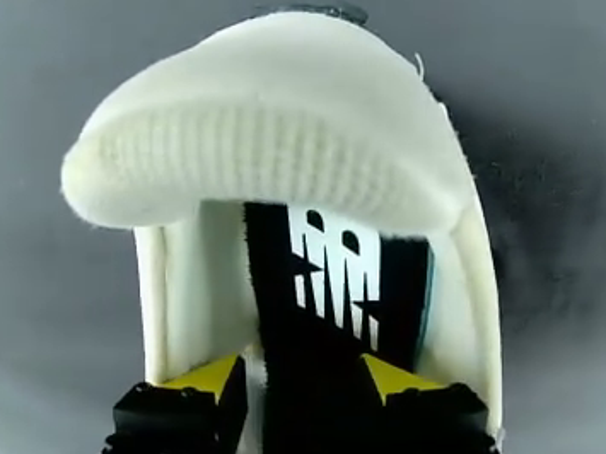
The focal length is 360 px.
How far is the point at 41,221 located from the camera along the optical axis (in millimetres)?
161

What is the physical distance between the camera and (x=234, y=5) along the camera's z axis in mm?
129

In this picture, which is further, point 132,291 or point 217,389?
point 132,291

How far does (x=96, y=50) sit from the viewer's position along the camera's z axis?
13.6cm

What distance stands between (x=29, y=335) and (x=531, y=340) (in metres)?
0.31

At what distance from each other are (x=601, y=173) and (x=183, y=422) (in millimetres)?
205

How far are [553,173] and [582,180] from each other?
0.068ft

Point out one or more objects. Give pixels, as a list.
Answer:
- black insole [338,285]
- heel collar [262,130]

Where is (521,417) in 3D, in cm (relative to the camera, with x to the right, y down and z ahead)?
(14.0, 12.2, 17.5)

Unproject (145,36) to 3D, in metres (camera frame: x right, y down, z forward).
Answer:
(-0.071, -0.086, 0.134)

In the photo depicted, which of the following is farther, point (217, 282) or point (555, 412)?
point (555, 412)

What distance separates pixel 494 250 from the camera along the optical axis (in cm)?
15.0

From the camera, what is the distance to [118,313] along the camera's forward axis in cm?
17.1

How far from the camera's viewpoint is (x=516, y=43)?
0.12 m

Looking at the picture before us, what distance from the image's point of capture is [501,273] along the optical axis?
15.2 cm

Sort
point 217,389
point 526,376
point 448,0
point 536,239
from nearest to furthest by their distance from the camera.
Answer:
point 217,389 → point 448,0 → point 536,239 → point 526,376

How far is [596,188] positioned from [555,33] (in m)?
0.08

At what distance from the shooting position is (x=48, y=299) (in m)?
0.17
